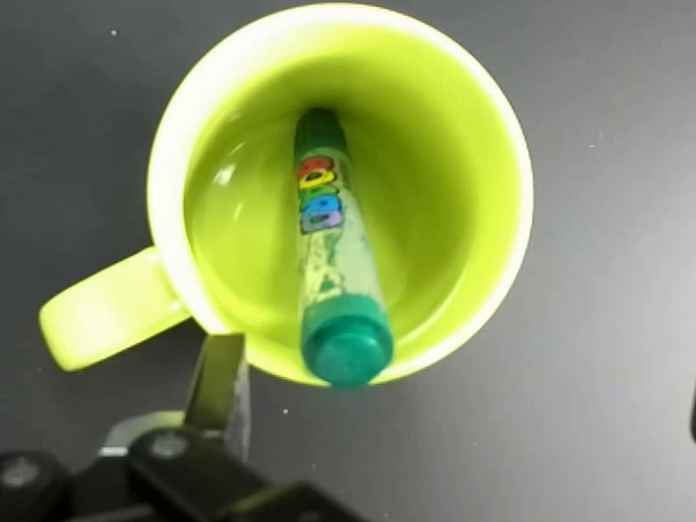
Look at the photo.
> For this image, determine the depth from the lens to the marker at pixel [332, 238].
19.3cm
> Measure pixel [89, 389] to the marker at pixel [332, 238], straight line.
11.8cm
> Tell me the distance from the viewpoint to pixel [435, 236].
23.3cm
